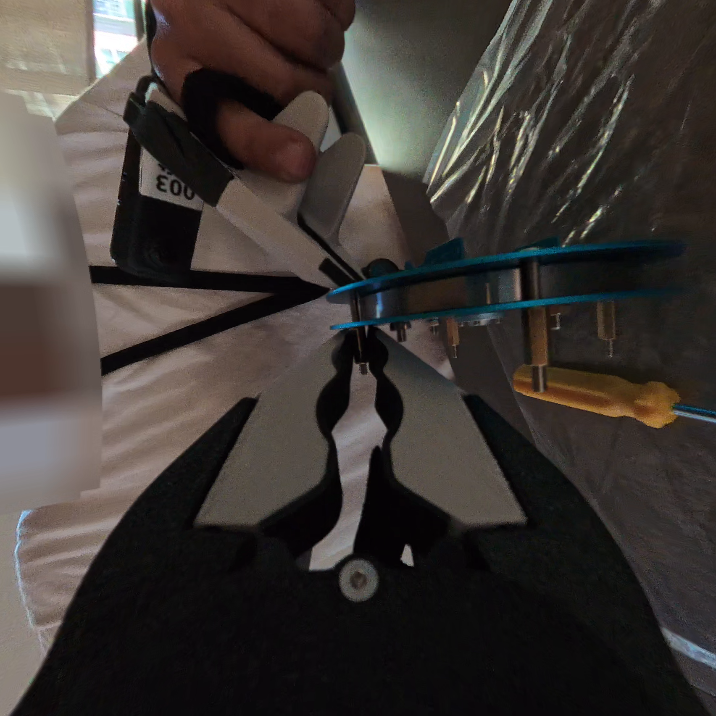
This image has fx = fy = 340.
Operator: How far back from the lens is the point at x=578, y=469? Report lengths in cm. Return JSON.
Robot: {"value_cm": 16.9}
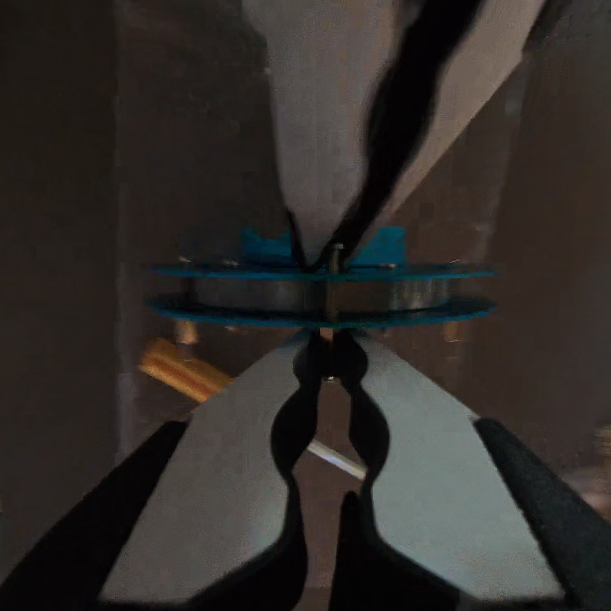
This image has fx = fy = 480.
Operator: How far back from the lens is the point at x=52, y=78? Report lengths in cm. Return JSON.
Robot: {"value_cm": 21.0}
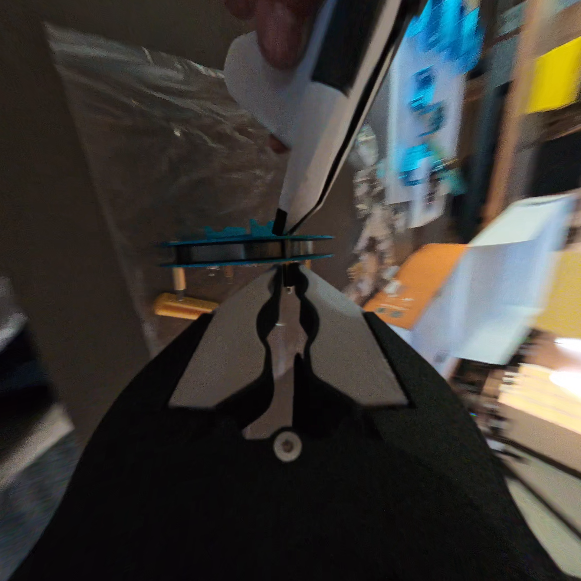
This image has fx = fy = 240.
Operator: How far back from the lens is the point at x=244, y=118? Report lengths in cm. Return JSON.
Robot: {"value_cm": 21.9}
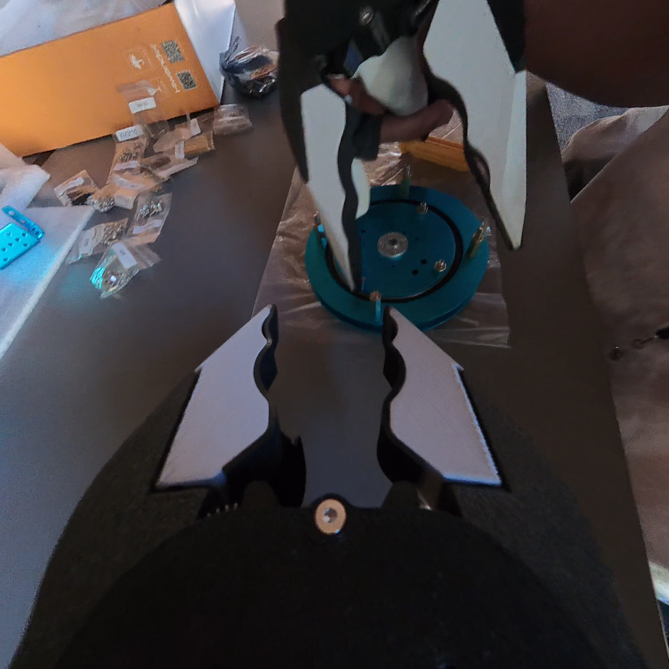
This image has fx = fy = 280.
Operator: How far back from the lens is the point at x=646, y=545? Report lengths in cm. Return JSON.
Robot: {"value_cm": 17.3}
